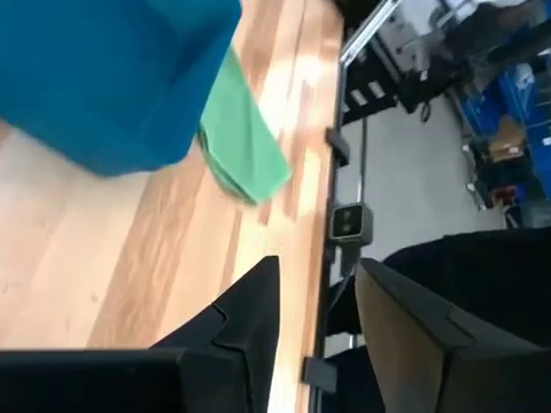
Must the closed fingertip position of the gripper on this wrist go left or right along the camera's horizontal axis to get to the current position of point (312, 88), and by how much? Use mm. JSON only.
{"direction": "right", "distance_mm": 39}

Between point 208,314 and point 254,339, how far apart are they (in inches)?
0.41

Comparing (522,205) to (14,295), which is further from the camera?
(522,205)

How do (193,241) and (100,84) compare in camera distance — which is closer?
(100,84)

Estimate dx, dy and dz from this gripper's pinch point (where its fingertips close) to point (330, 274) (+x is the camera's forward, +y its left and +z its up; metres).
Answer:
(0.332, -0.051, -0.061)

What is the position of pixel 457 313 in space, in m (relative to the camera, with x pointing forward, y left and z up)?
(0.068, -0.034, -0.020)

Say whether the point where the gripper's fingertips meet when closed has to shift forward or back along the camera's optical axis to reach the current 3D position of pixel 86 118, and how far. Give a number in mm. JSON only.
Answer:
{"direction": "forward", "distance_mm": 96}

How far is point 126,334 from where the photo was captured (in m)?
0.246

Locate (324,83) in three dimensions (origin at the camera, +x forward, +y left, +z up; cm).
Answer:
(55.3, -7.3, 18.4)

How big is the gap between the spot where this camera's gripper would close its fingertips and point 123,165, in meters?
0.176

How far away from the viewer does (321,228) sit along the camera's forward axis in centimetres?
45.9

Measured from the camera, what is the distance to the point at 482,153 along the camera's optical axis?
4.401 m

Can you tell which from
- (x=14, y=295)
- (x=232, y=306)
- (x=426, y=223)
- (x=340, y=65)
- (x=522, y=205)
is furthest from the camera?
(x=522, y=205)

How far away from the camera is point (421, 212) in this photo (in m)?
3.331

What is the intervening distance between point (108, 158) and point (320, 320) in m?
0.284

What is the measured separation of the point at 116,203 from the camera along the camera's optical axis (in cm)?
26.2

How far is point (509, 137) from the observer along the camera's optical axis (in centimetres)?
420.1

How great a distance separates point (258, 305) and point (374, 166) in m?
2.822

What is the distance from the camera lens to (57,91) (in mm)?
193

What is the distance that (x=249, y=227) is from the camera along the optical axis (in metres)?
0.361

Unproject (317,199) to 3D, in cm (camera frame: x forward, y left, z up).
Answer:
(46.5, -5.3, 0.9)

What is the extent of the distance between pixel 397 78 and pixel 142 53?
62.0 centimetres

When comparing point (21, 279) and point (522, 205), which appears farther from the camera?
point (522, 205)

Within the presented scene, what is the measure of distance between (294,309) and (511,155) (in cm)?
477.2

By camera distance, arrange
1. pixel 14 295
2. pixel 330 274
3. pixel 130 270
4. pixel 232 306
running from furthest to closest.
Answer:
1. pixel 330 274
2. pixel 130 270
3. pixel 14 295
4. pixel 232 306

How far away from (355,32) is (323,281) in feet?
1.476

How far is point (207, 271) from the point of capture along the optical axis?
30.9 centimetres
